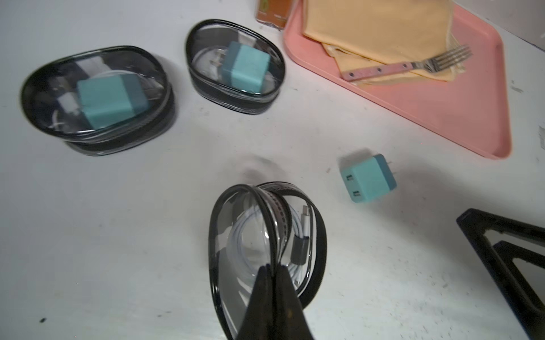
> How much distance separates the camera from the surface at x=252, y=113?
8.6 in
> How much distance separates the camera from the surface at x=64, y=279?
6.0 in
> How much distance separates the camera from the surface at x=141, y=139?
7.1 in
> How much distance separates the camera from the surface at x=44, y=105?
5.7 in
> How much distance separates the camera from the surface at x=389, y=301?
8.2 in
